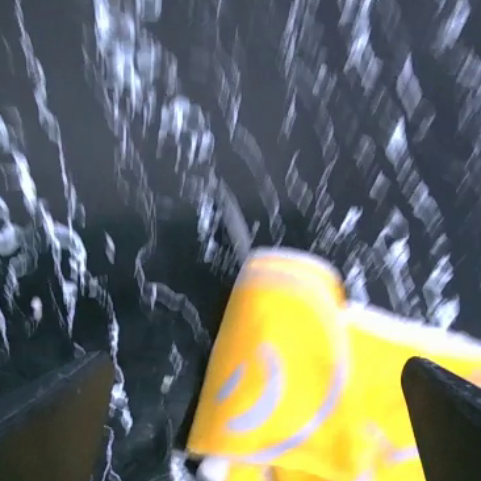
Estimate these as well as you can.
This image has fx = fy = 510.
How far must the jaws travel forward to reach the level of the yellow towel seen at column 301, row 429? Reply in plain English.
About 5.1 centimetres, forward only.
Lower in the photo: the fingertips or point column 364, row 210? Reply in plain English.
The fingertips are lower in the photo.
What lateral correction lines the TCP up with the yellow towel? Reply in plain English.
Looks like 2.3 centimetres to the right.
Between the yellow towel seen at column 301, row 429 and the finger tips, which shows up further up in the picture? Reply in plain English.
In the picture, the finger tips appear further up.
